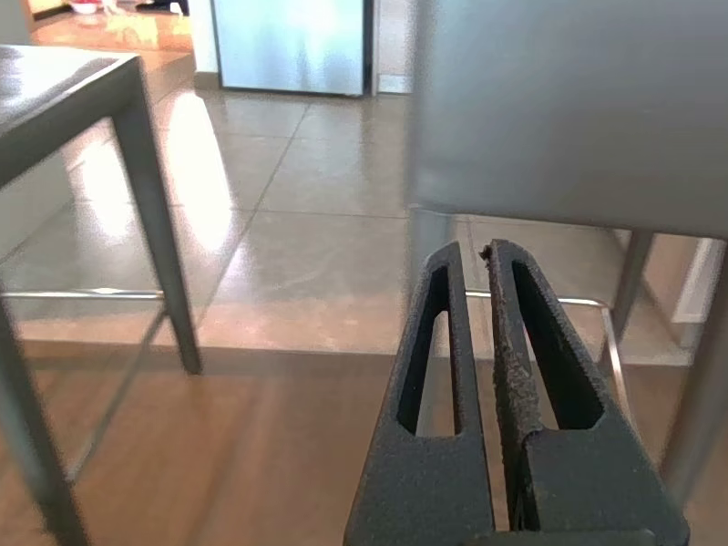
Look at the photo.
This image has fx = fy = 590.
Seen from the camera, the spot at x=343, y=94 lies at a depth of 252.5 cm.
From the lens, the spot at x=445, y=226 is about 54.0 cm away.
The distance from the camera to the spot at x=270, y=200 is 170.0 cm.
The z-distance from the camera to the spot at x=61, y=342 is 117.7 cm.
The distance from the camera to the spot at x=68, y=60 comes out to 76.1 cm.
From the lens, the spot at x=350, y=314 is about 125.9 cm away.
In this image, the depth of the spot at x=325, y=510 is roughly 86.6 cm.
